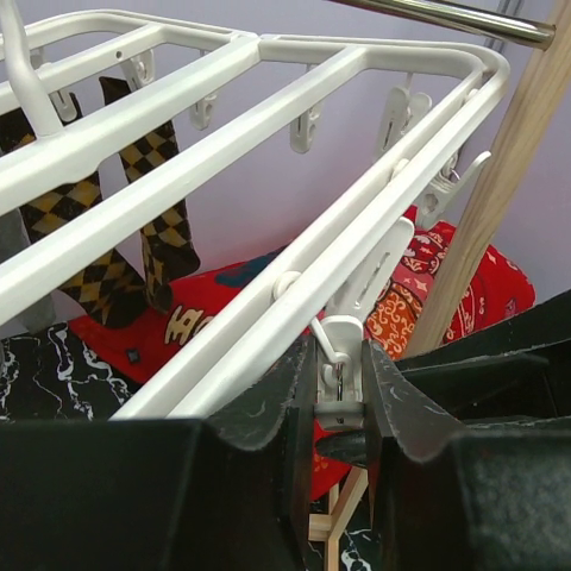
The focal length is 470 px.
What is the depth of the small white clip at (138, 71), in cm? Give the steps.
Actual span ≈ 2.0 cm
Opposite edges: (125, 77), (154, 65)
Apparent span = √((154 - 125)² + (77 - 65)²) = 31 px
Depth = focal length · actual span / apparent span = 470 · 2.0 / 31 = 30.3 cm
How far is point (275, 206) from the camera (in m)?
0.812
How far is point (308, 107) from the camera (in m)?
0.215
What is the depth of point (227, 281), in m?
0.650
